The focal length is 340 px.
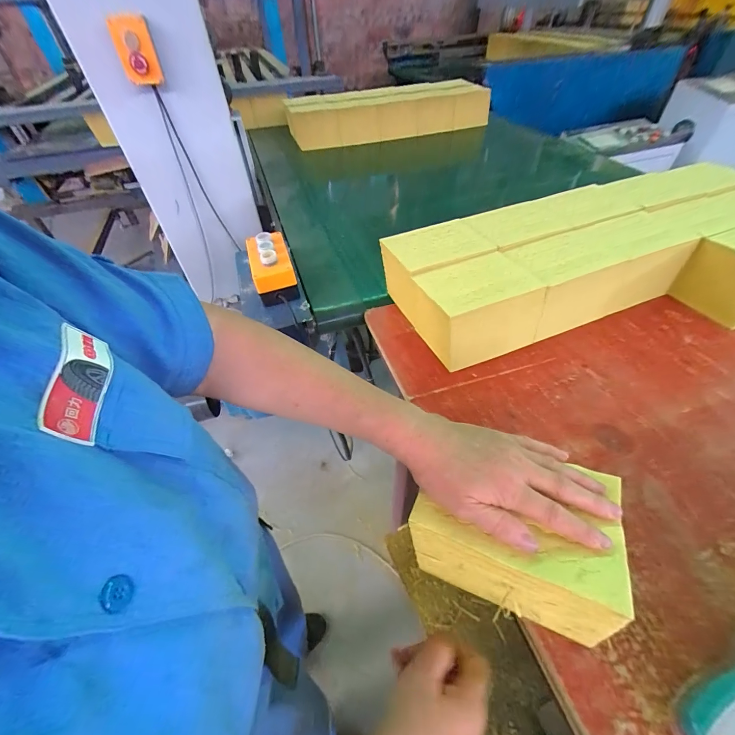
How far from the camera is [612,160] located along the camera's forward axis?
164.3cm

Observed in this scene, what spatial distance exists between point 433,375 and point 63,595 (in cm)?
46.3

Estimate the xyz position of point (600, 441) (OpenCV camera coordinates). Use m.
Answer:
(0.306, 0.098, 0.452)

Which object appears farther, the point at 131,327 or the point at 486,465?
the point at 486,465

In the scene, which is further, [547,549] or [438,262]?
[438,262]

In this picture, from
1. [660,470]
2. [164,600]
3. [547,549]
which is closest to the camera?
[164,600]

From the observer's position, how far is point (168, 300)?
0.287m

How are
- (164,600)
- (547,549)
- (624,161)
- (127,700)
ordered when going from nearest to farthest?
(127,700), (164,600), (547,549), (624,161)

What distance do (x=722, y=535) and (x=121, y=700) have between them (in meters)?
0.539

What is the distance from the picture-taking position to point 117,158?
1.326 m

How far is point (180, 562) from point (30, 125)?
6.268 feet

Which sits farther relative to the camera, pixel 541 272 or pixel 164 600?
pixel 541 272

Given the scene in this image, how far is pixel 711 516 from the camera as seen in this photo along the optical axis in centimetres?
38.2

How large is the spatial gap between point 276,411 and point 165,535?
145mm

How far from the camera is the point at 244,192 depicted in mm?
976

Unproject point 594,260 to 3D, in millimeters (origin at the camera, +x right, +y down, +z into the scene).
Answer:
(368, -174, 556)

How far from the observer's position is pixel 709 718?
0.249 m

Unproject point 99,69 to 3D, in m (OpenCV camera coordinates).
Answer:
(-0.582, -0.648, 0.746)

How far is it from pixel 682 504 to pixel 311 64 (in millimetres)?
1703

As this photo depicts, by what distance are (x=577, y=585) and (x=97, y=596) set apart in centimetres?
29.4

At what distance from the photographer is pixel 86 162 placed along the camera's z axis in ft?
4.441

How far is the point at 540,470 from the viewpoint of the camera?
11.45 inches

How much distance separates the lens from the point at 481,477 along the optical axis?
27.9cm
